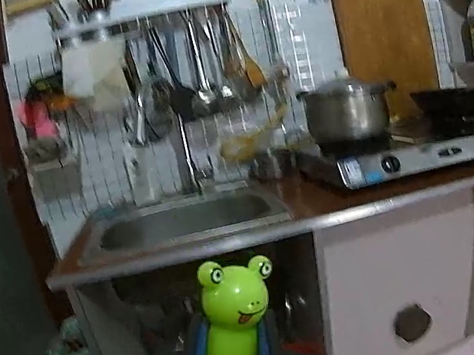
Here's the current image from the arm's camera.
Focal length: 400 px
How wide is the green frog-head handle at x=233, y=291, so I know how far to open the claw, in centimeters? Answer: The width of the green frog-head handle at x=233, y=291 is 2 cm.
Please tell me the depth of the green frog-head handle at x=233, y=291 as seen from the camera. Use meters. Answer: In this image, the depth of the green frog-head handle at x=233, y=291 is roughly 0.10 m.
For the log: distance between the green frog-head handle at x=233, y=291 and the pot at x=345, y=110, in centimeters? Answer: A straight line from the green frog-head handle at x=233, y=291 to the pot at x=345, y=110 would be 102 cm long.
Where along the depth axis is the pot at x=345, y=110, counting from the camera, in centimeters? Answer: The pot at x=345, y=110 lies at roughly 102 cm from the camera.
